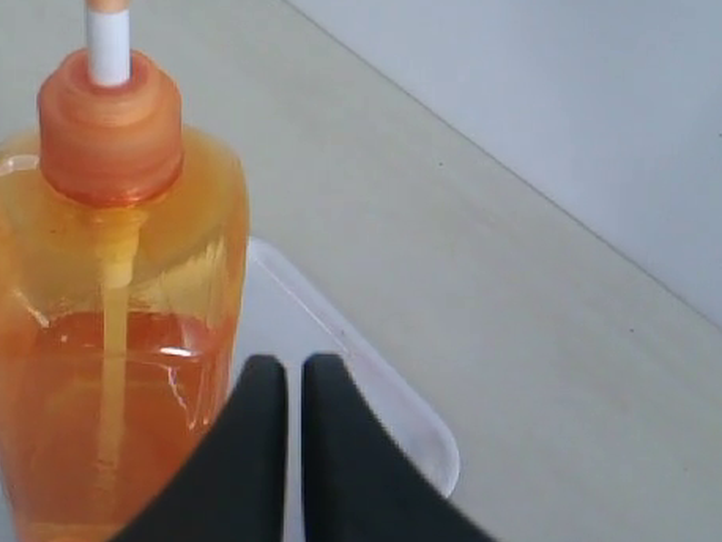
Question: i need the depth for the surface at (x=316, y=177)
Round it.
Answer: 0.53 metres

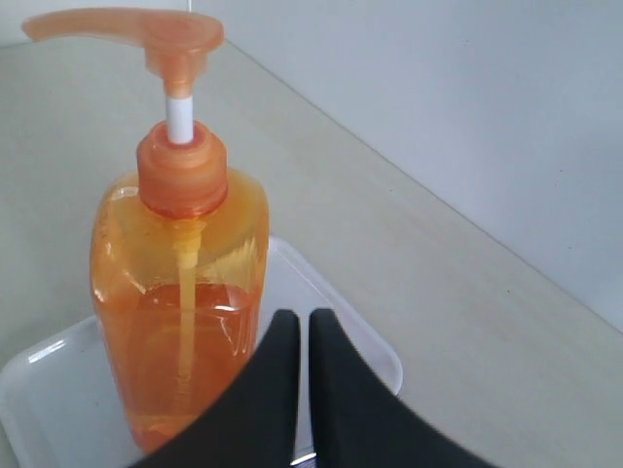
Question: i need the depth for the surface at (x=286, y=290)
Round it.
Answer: 0.44 metres

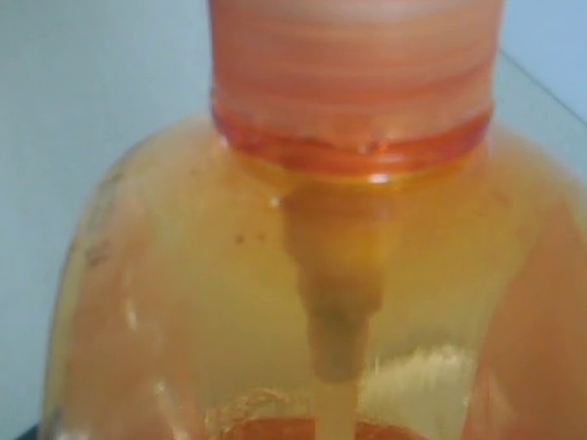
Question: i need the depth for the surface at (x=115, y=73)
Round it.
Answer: 0.50 metres

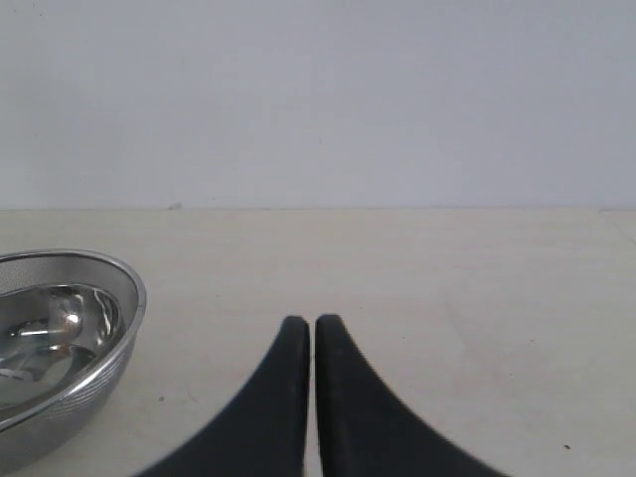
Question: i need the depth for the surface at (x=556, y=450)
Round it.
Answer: 0.33 metres

